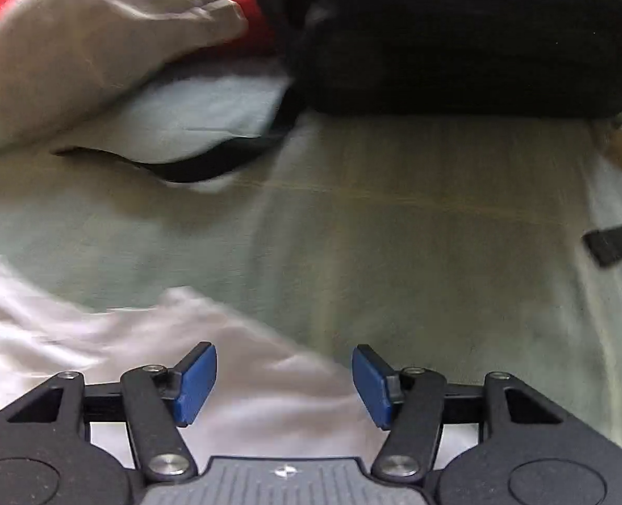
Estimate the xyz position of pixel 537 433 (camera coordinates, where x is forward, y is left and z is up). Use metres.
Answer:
(0.064, -0.047, -0.036)

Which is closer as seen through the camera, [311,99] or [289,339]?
[289,339]

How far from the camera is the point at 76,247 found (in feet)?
0.755

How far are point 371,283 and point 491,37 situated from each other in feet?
0.542

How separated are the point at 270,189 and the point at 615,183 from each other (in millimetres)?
272

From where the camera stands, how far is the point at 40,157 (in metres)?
0.318

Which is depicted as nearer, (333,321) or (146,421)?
(146,421)

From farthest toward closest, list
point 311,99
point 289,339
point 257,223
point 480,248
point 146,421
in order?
point 311,99 → point 257,223 → point 480,248 → point 289,339 → point 146,421

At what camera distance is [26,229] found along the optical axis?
0.818ft

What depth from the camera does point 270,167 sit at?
0.263m

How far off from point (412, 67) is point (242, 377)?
20.9cm

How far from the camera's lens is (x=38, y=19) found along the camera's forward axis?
0.977 feet

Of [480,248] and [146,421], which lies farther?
[480,248]

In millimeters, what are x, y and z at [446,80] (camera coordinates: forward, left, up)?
(236, -94, 117)

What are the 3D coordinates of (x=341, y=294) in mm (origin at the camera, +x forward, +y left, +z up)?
(193, -15, -21)

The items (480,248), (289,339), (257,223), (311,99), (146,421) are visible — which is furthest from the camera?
(311,99)

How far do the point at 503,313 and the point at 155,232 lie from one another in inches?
8.10

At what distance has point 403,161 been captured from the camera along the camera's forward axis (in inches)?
10.04

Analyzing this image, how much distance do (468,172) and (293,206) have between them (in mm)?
120

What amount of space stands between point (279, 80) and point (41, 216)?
0.810 feet

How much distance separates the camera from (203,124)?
0.993 ft

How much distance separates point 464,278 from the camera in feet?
0.631

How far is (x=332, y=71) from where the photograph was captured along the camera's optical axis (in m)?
0.238
